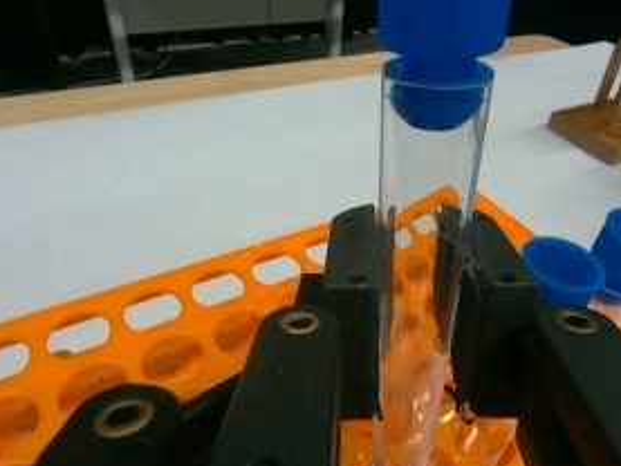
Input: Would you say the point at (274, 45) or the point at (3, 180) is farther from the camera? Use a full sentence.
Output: In terms of distance to the camera, between the point at (274, 45) and the point at (3, 180) the larger belongs to the point at (274, 45).
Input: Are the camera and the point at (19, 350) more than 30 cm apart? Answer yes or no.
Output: no
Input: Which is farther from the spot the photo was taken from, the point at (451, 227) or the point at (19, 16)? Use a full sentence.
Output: Between the point at (451, 227) and the point at (19, 16), the more distant from the lens is the point at (19, 16).
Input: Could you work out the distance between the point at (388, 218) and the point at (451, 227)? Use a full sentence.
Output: The distance of the point at (388, 218) from the point at (451, 227) is about 0.9 cm.
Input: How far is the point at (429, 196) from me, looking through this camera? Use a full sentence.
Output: Relative to the camera, the point at (429, 196) sits at a depth of 6.6 cm.
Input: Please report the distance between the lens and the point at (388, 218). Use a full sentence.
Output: In this image, the depth of the point at (388, 218) is roughly 7.0 cm.
